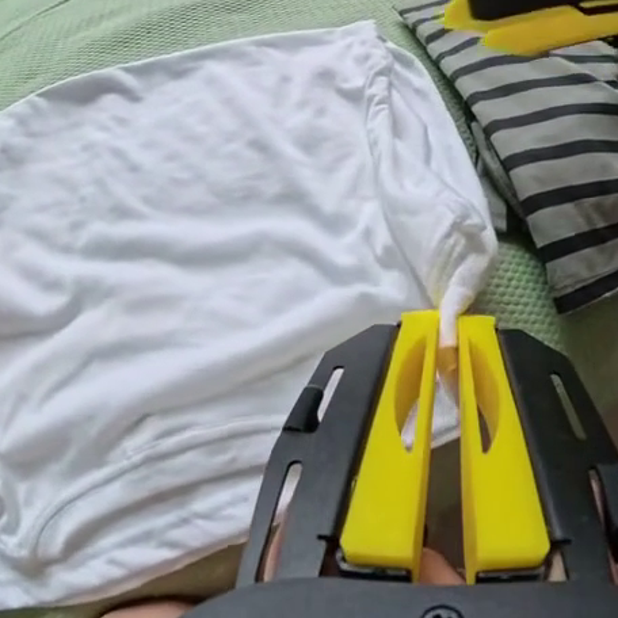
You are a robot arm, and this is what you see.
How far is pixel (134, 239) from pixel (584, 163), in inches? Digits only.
13.0

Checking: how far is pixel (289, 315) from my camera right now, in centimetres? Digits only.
23.5

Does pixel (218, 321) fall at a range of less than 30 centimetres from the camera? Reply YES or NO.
YES

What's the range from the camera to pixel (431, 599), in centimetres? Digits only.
4.4

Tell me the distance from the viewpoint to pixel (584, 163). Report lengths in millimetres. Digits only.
220

